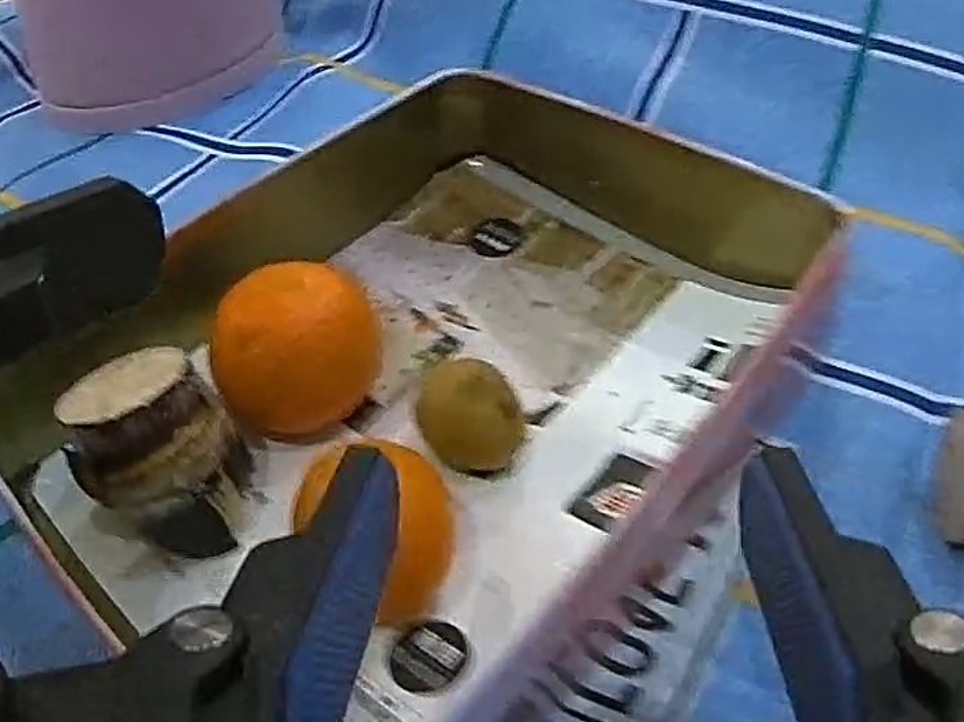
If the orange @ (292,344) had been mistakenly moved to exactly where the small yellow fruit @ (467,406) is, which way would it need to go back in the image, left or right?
left
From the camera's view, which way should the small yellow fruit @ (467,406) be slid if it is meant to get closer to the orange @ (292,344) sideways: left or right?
left
